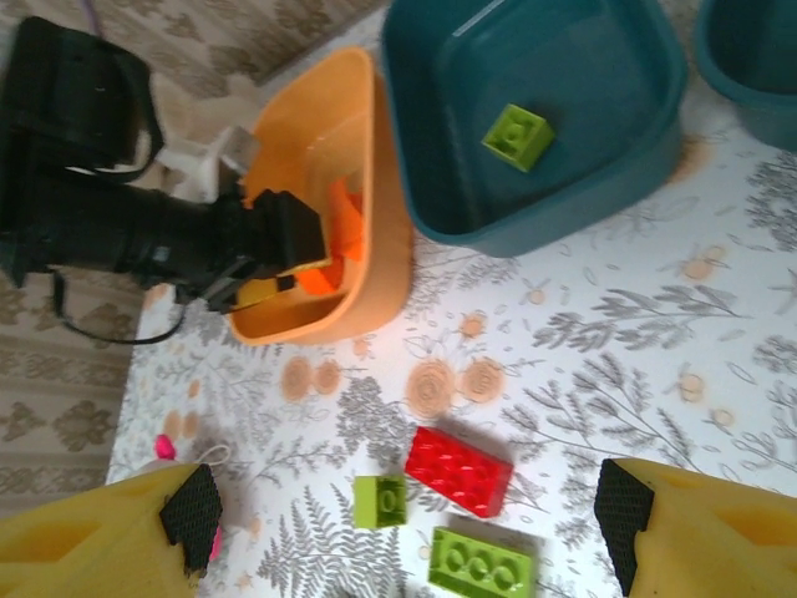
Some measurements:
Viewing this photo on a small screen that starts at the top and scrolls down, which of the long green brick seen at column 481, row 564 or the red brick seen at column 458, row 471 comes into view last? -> the long green brick
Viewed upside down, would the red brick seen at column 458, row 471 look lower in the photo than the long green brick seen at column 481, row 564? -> yes
